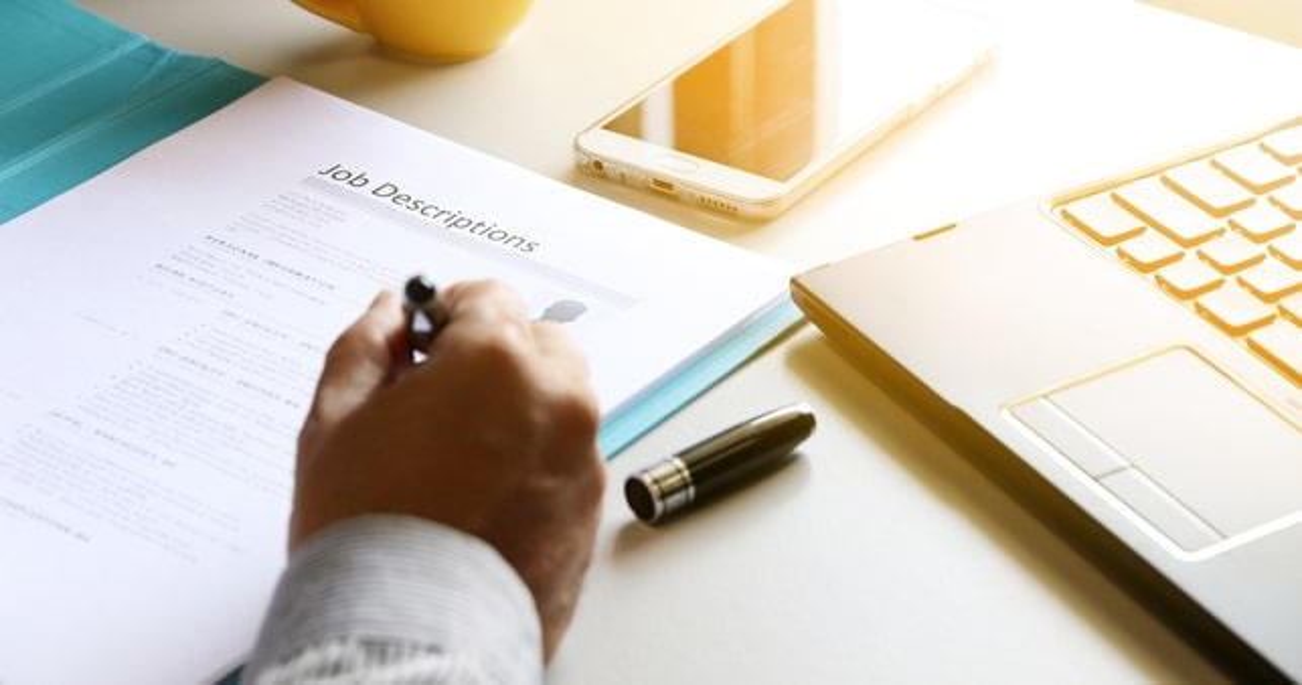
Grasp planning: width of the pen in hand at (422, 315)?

I'd put it at 0.011 m.

